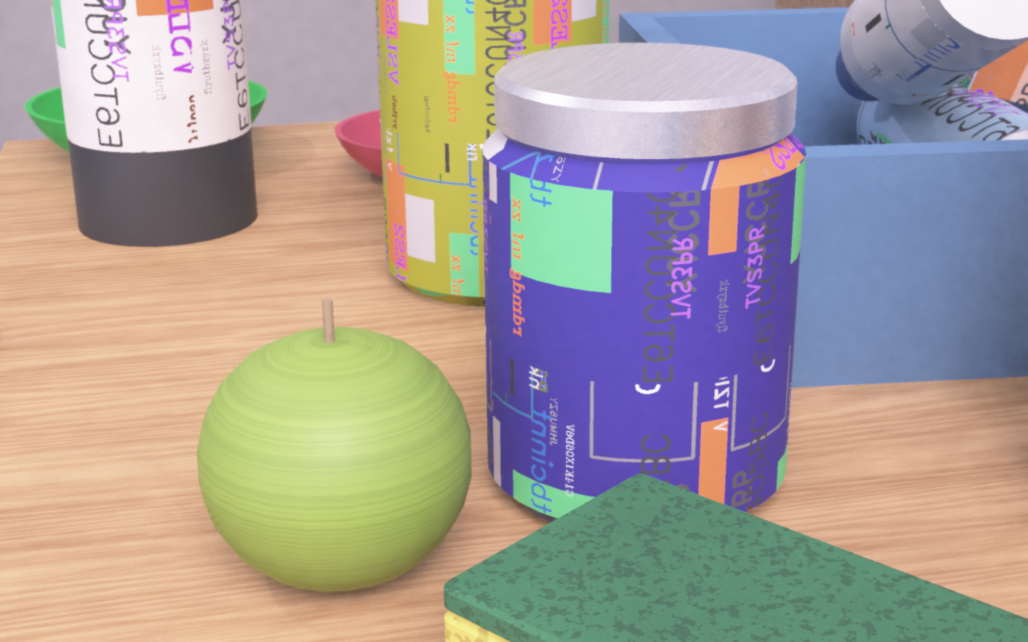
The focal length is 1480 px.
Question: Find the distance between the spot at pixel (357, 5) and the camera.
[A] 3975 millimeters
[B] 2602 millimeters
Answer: A

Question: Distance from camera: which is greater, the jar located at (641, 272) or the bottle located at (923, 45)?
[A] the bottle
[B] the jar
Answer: A

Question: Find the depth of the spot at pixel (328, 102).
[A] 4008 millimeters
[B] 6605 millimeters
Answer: A

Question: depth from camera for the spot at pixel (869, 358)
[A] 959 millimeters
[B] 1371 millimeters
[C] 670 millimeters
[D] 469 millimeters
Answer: D

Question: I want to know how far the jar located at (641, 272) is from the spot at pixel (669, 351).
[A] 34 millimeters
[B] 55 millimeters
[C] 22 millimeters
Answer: C

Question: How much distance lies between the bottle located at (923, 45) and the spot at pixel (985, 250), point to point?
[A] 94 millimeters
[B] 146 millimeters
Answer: A

